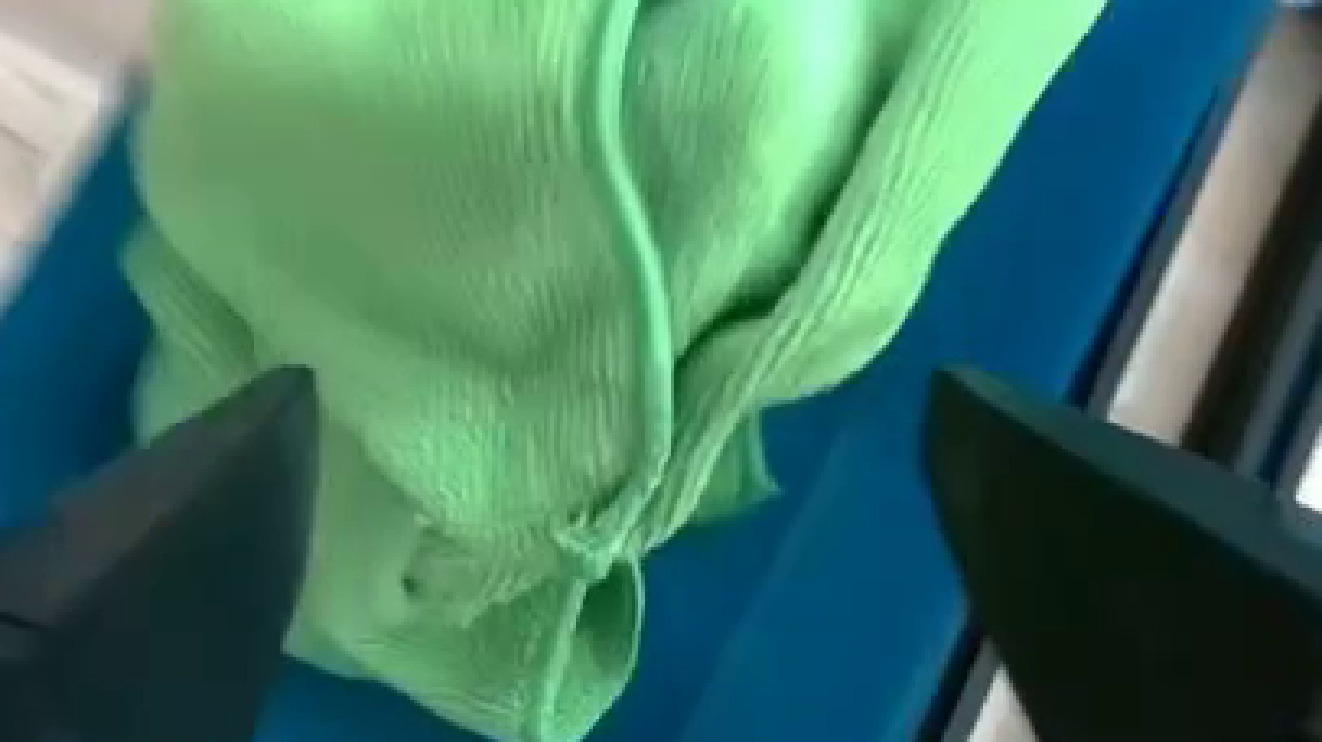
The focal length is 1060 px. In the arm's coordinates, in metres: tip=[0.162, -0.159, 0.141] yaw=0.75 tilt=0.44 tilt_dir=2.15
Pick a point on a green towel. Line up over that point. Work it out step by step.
Green towel: pixel (548, 261)
Spot straight below the gripper: (572, 377)
Error right in the picture ≈ -0.004 m
Error up in the picture ≈ 0.018 m
Picture right, in the arm's axes = (cos(yaw), sin(yaw)) = (cos(0.75), sin(0.75)) = (0.732, 0.682)
Picture up, in the arm's axes = (-sin(yaw), cos(yaw)) = (-0.682, 0.732)
Move = error right × picture right + error up × picture up = -0.004 × (0.732, 0.682) + 0.018 × (-0.682, 0.732) = (-0.015, 0.010) m
Goal = tip + move = (0.162, -0.159) + (-0.015, 0.010) = (0.147, -0.149) m
Length of the move = √((-0.015)² + 0.010²) = 0.018 m
Lined up before the move (within 0.02 m)? 0.018 < 0.02, so yes
